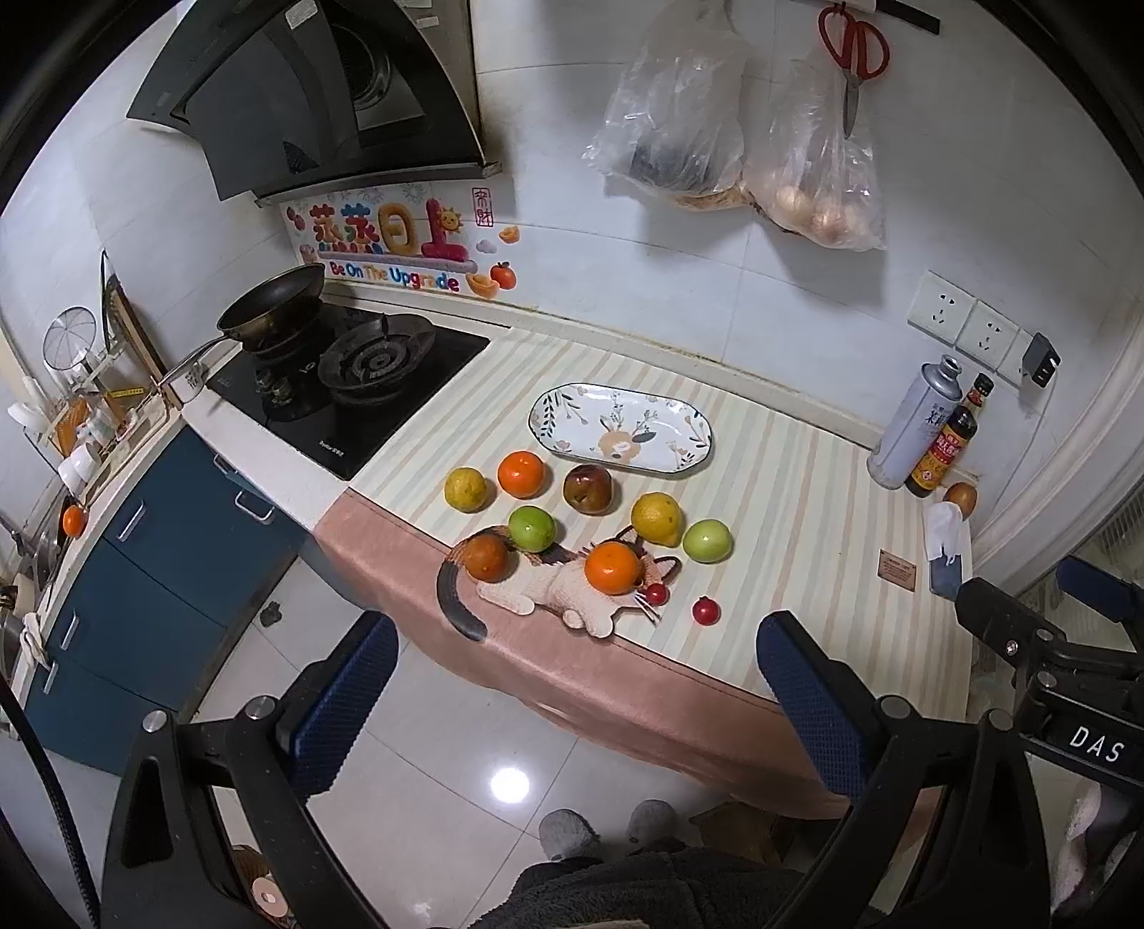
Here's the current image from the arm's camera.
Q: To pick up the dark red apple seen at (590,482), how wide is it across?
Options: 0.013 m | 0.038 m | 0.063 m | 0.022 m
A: 0.063 m
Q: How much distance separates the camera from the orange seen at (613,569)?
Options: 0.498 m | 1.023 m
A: 0.498 m
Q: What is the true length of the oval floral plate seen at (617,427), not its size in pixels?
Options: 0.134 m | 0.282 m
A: 0.282 m
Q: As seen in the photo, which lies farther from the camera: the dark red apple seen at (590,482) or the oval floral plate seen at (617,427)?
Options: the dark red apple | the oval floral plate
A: the oval floral plate
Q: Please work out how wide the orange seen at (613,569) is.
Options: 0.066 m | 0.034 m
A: 0.066 m
